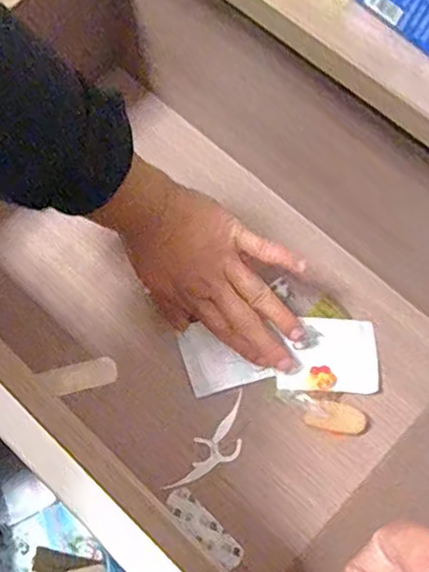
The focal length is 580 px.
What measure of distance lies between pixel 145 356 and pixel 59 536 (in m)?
0.330

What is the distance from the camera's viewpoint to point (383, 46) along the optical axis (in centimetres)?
35.9

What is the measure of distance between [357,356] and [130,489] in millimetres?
244

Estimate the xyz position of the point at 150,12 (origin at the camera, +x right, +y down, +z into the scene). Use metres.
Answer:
(-0.056, -0.220, 0.486)

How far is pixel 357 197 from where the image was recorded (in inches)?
20.03

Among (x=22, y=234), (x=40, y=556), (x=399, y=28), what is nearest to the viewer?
(x=399, y=28)

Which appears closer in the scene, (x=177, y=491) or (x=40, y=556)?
(x=177, y=491)

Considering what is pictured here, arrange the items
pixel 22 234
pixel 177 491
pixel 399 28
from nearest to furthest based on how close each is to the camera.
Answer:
pixel 399 28 < pixel 177 491 < pixel 22 234

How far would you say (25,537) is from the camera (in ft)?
2.153

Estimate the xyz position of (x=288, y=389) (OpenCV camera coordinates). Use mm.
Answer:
(55, 85, 478)

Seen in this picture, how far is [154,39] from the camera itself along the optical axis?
0.508m

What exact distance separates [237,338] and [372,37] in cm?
21.9

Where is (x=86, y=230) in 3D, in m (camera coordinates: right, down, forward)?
(-0.115, -0.047, 0.498)

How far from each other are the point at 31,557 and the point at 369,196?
544mm

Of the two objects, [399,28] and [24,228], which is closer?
[399,28]

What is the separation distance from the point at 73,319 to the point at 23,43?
248 mm

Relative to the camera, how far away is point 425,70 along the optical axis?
0.351 metres

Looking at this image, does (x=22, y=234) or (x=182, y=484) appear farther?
(x=22, y=234)

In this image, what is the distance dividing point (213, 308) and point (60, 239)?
15.2cm

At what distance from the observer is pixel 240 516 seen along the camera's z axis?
44.8cm

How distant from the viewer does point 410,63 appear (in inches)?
13.92

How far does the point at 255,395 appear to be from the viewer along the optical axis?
476 millimetres

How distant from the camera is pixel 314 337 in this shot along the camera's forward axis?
496mm
